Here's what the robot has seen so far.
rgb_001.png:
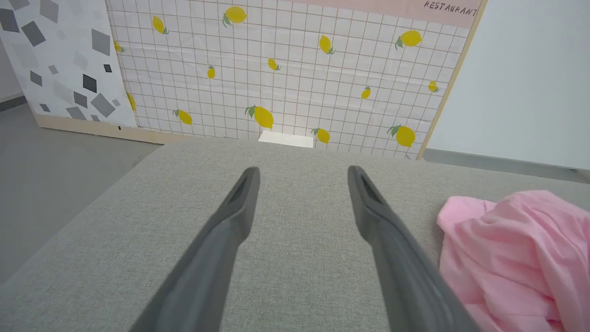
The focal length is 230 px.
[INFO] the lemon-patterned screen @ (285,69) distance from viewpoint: 80.3 cm
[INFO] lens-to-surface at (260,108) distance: 88.8 cm
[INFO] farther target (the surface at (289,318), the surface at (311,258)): the surface at (311,258)
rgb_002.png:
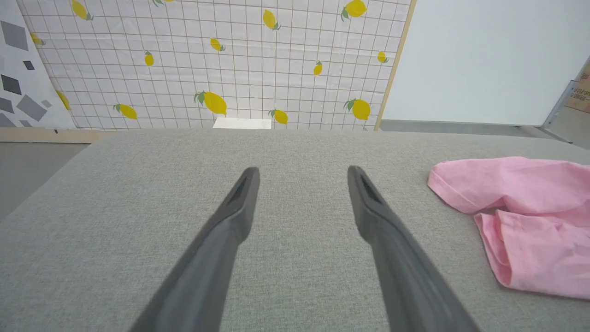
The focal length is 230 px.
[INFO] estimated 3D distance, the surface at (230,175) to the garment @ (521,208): 33.5 cm
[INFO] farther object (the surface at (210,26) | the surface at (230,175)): the surface at (210,26)
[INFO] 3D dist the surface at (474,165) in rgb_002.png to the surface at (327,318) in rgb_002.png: 24.8 cm
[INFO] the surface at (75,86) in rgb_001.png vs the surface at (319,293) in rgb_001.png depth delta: 69.9 cm
